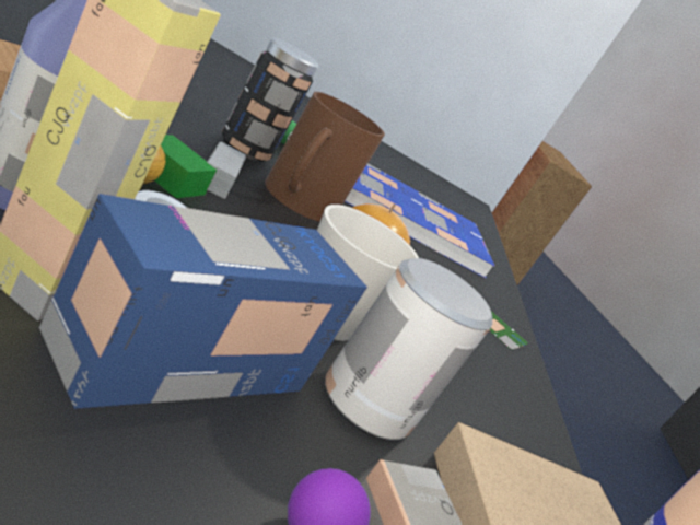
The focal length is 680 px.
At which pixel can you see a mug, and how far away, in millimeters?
[329, 158], 716 millimeters

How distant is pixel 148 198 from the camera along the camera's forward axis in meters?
0.541

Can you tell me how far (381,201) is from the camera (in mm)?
869

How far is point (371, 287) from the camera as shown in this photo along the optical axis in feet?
1.700

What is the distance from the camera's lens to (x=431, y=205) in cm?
99.2

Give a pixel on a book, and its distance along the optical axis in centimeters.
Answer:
[424, 219], 90.9 centimeters

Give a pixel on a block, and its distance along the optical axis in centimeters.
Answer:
[184,170], 60.4 centimeters

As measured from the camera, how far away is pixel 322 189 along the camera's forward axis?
73.2 cm

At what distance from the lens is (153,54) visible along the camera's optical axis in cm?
32.4

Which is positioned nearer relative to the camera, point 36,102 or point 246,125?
point 36,102

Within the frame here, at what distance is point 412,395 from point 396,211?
1.471ft

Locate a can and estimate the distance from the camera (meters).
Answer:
[407,349], 0.434 meters

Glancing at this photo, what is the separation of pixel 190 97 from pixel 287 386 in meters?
0.551

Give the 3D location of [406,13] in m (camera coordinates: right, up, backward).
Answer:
(0.100, 0.442, -1.201)

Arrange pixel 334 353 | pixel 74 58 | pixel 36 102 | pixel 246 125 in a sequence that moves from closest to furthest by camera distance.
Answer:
1. pixel 74 58
2. pixel 36 102
3. pixel 334 353
4. pixel 246 125

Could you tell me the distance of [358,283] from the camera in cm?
42.5

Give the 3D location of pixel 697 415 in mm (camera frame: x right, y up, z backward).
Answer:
(1281, -563, -2496)

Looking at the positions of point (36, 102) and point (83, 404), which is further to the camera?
point (36, 102)

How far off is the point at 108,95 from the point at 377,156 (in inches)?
33.32

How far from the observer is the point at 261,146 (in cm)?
79.6

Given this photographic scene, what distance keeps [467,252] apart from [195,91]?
42.6 centimetres
